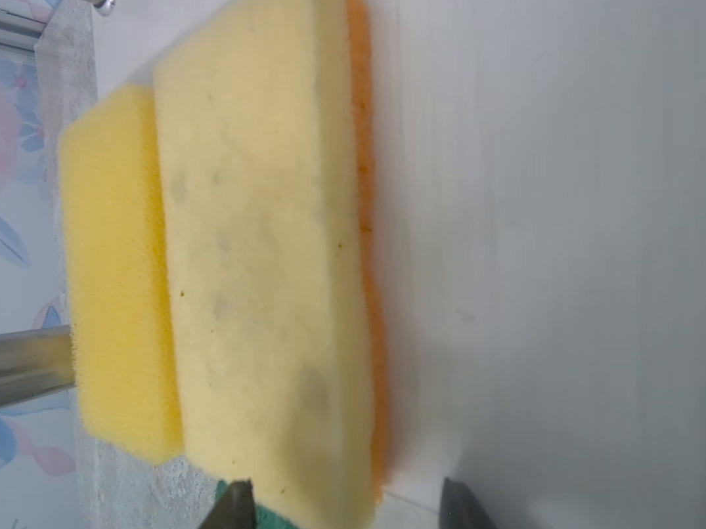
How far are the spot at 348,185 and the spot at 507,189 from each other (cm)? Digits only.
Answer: 3.3
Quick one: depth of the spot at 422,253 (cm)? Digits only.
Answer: 10.2
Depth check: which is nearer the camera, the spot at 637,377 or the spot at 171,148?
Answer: spot at 637,377
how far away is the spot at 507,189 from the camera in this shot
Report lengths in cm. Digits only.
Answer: 8.7
